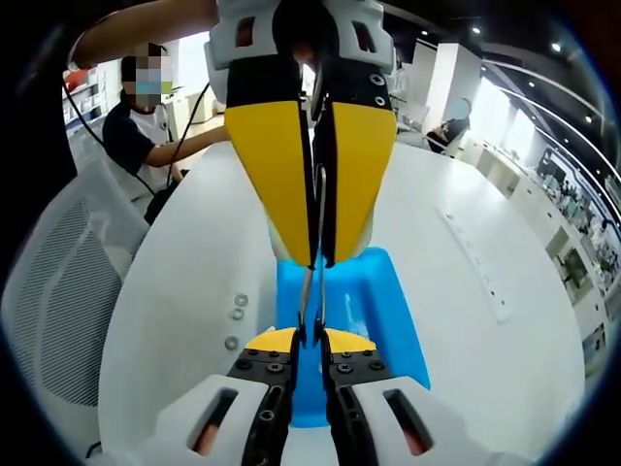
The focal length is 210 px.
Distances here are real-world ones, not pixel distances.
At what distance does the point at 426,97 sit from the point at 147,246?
4464mm

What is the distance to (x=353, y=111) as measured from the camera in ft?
0.162

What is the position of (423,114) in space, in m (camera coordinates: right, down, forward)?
(1.910, -2.113, 2.679)

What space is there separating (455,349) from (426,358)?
0.167ft

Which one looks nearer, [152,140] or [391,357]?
[391,357]

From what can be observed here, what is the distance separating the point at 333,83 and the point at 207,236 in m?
0.282

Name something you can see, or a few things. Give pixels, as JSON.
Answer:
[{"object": "tweezers", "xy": [306, 293]}]

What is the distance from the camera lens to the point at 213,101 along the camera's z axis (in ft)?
10.933

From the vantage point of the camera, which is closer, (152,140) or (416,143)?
(152,140)

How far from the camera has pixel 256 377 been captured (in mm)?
60

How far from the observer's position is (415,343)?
14.8 centimetres

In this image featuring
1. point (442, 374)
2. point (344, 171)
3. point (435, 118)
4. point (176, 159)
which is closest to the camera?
point (344, 171)

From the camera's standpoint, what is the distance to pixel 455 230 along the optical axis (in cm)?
35.7

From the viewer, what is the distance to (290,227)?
0.176 feet

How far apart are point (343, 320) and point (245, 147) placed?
206 mm

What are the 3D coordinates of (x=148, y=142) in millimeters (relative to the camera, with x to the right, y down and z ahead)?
(-520, -303, 447)

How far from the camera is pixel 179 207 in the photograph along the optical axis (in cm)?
31.5

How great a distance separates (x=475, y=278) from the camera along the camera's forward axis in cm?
27.1
